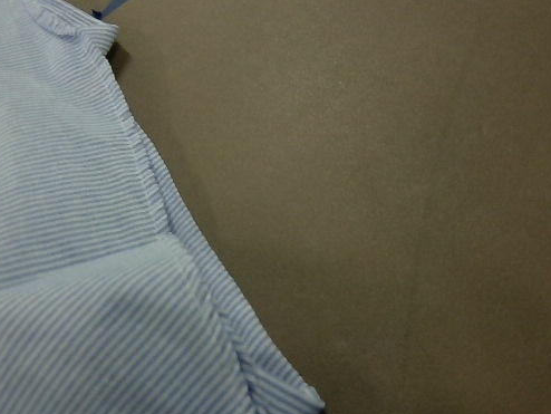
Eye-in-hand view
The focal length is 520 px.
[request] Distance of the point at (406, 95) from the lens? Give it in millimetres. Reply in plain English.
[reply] 200 millimetres.
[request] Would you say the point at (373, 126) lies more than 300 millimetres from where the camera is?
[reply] No
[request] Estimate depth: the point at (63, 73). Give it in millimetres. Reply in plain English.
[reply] Looks like 250 millimetres.
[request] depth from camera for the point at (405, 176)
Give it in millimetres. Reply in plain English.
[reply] Depth: 186 millimetres.
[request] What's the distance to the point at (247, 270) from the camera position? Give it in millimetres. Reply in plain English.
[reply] It's roughly 188 millimetres from the lens.
